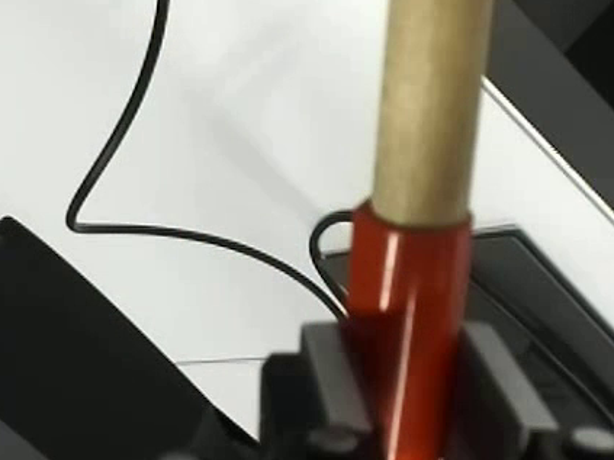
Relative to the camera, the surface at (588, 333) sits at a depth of 59.9 cm.
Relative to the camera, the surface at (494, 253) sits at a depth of 58.9 cm.
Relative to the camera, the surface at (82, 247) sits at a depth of 97.8 cm.
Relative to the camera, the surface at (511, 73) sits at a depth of 48.5 cm.
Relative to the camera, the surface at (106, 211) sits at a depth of 86.6 cm.
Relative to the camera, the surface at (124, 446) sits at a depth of 50.6 cm.
